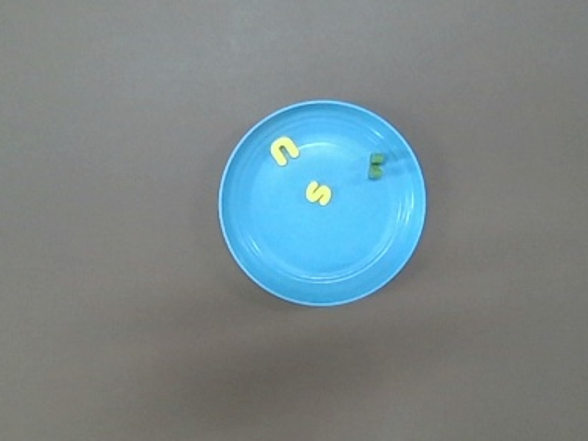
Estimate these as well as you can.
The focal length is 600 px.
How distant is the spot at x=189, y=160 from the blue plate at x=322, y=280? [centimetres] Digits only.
17.7
